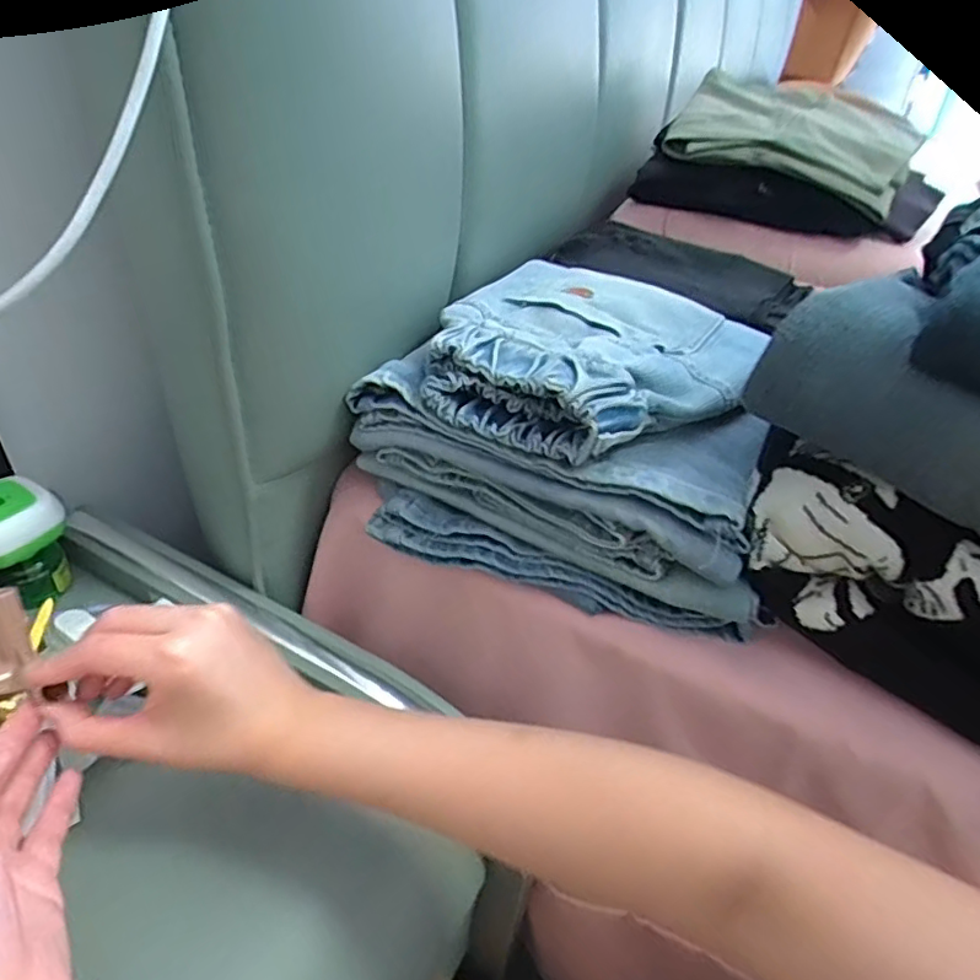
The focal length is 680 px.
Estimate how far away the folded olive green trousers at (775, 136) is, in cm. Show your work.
Edges: (685, 104), (908, 174)
Physical span: about 23.7 cm
Span in pixels = sqrt((908 - 685)^2 + (174 - 104)^2) = 234 px
Distance from the camera = focal length * physical span / span in pixels = 680 * 23.7 / 234 = 68.9 cm
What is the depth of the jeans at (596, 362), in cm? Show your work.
Edges: (440, 316), (739, 404)
Physical span: about 20.5 cm
Span in pixels = sqrt((739 - 440)^2 + (404 - 316)^2) = 312 px
Distance from the camera = focal length * physical span / span in pixels = 680 * 20.5 / 312 = 44.7 cm
